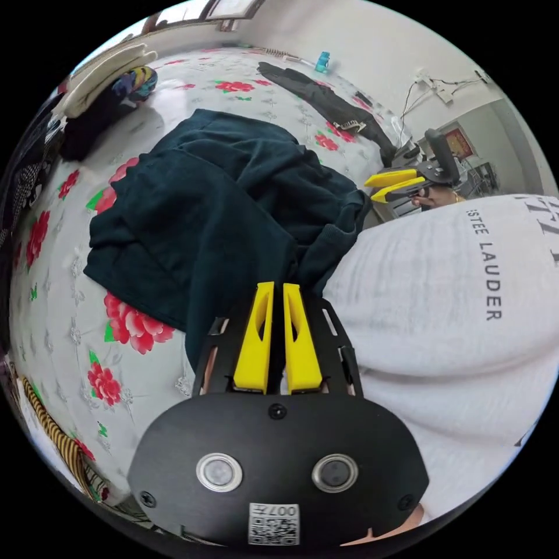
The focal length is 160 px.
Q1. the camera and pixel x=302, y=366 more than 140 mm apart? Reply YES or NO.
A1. NO.

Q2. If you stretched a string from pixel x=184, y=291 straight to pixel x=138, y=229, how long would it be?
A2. 123 mm.

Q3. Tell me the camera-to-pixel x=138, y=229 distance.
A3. 182 mm.

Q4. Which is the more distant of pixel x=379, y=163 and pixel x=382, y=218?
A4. Pixel x=382, y=218.

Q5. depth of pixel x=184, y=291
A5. 211 mm.

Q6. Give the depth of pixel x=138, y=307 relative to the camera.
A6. 187 mm.

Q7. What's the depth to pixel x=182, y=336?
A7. 209 mm.

